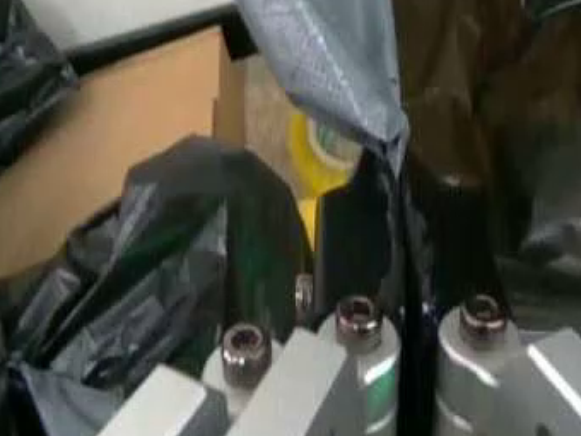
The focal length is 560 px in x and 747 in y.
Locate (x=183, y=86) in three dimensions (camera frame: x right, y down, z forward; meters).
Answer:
(-0.094, -0.088, 0.498)

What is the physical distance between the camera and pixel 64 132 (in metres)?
0.512

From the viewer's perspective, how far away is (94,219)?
0.334 meters

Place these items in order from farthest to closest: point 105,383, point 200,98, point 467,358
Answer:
point 200,98, point 105,383, point 467,358

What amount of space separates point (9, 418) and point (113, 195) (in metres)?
0.199

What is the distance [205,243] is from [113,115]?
0.747 feet

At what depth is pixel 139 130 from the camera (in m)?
0.489

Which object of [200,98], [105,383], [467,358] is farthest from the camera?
[200,98]

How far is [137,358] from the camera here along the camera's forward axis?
30.4 cm

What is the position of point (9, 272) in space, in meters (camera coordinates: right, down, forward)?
(-0.223, 0.032, 0.461)

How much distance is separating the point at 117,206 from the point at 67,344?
6.5 centimetres

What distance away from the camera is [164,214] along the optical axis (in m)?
0.321

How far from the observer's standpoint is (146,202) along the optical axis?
320 mm

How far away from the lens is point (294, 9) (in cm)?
11.5

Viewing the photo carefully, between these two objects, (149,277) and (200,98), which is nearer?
(149,277)

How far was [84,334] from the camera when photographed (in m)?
0.306

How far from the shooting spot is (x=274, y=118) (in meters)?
0.524

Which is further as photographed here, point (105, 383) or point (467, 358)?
point (105, 383)

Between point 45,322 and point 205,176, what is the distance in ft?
0.339

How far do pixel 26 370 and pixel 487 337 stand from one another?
26.2cm

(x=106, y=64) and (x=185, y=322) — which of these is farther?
(x=106, y=64)

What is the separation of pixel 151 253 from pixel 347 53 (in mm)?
225

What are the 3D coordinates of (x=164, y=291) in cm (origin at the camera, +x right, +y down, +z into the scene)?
(-6.9, 3.0, 31.5)
